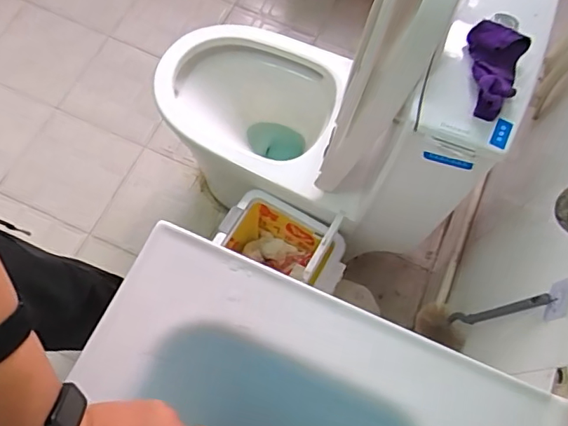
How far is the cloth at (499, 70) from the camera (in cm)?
71.2
